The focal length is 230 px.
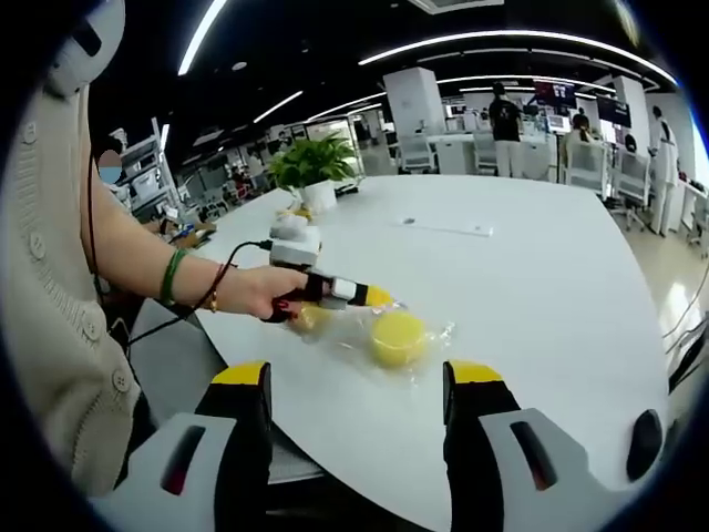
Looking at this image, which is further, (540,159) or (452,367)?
(540,159)

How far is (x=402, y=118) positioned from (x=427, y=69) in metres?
1.569

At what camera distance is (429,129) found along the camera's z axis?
4.627 metres

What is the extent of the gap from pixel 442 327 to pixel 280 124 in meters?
6.290

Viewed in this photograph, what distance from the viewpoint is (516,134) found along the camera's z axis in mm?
1917

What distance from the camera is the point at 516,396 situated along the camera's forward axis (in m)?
0.200

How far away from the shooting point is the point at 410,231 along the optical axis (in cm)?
63.6

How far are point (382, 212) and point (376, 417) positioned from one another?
684 mm

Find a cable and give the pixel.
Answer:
[223,273]

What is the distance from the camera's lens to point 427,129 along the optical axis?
4641mm

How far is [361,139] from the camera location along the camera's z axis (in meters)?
5.054

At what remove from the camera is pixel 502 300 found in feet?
1.103

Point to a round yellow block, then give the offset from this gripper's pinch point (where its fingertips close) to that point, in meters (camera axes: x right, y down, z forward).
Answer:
(399, 336), offset (0.045, 0.043, 0.167)

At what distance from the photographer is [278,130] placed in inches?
200.96

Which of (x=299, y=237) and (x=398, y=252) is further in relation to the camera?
(x=398, y=252)

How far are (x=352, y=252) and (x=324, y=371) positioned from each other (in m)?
0.352

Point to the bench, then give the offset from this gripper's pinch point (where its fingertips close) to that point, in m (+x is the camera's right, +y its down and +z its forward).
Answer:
(532,288), offset (0.305, -0.008, 0.205)

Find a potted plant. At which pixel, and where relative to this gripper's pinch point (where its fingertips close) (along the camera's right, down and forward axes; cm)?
(314, 166), offset (-17.8, -42.8, 72.1)

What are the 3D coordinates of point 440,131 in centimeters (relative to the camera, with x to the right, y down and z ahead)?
(200.0, -313.3, 470.0)

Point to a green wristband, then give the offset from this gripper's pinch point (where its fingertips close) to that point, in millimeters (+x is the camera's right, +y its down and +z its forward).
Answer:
(170, 276), offset (-238, -38, 89)

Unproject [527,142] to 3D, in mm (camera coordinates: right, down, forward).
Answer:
(2091, -1465, 1997)

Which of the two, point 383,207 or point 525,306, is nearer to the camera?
point 525,306
